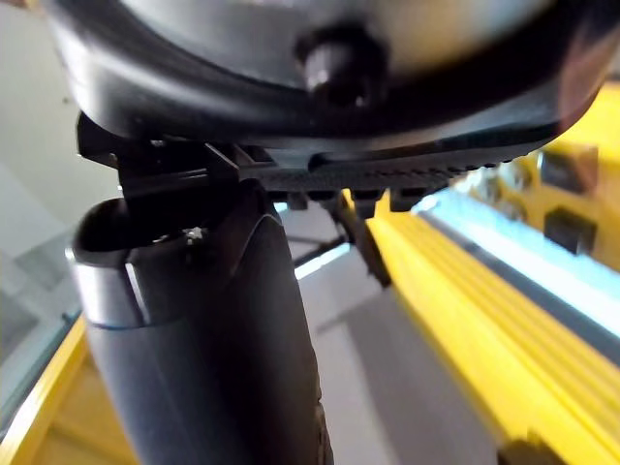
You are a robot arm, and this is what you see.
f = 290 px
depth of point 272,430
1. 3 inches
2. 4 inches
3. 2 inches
1. 3 inches

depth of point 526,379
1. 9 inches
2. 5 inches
1. 9 inches

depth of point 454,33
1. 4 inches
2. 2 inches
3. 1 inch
2. 2 inches

